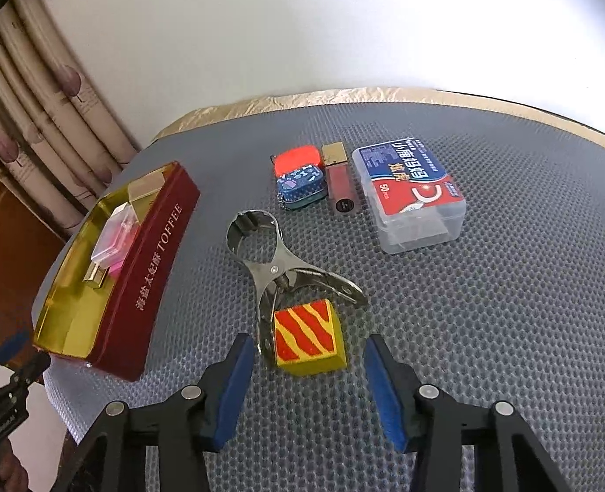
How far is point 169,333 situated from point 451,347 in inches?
8.26

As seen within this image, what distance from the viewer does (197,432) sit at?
59mm

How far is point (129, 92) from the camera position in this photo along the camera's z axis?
0.541 metres

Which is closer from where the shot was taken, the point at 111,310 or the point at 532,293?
the point at 532,293

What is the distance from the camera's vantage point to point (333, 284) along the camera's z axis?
0.554 ft

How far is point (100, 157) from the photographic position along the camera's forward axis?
27.45 inches

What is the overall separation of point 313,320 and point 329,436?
6.7cm

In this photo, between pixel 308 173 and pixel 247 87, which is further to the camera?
pixel 247 87

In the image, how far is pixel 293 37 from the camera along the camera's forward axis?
1.246ft

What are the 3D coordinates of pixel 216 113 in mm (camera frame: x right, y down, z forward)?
(-180, -279, 498)

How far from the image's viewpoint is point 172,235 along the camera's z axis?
253 millimetres

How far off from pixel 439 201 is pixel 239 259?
14.7 cm

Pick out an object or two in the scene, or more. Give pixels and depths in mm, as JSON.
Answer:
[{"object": "block", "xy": [309, 339], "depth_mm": 133}]

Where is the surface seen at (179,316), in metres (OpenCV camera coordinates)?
(-0.105, 0.057, 0.207)

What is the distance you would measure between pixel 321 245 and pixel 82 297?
31.9 centimetres

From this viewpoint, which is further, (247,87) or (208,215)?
(247,87)

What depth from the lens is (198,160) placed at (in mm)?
350

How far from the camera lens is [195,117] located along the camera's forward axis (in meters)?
0.532
